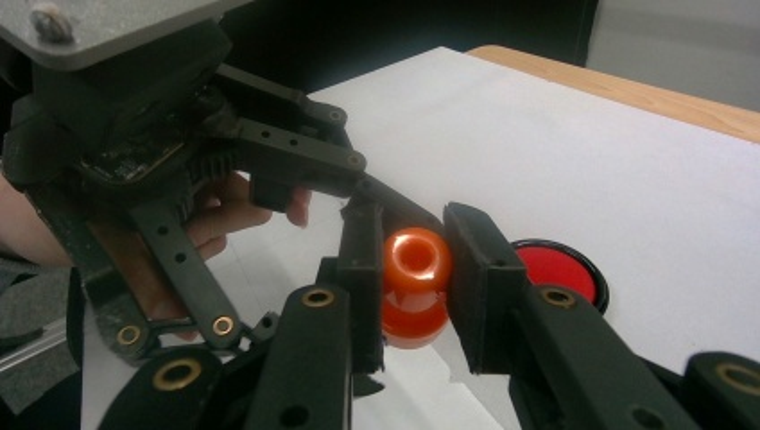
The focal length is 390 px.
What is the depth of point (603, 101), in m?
0.398
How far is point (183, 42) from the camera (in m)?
0.100
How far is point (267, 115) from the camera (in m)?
0.160
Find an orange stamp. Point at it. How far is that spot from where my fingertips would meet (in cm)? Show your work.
Where the fingertips would meet: at (410, 237), depth ≈ 11.2 cm
Orange stamp: at (413, 285), depth ≈ 8.9 cm
Ahead = object depth - fingertip depth = 8.9 - 11.2 = -2.3 cm
Right of the fingertips ≈ -0.1 cm
Down from the fingertips ≈ 1.0 cm
Total distance = √(ahead² + right² + down²) = √((-2.3)² + (-0.1)² + 1.0²) = 2.5 cm
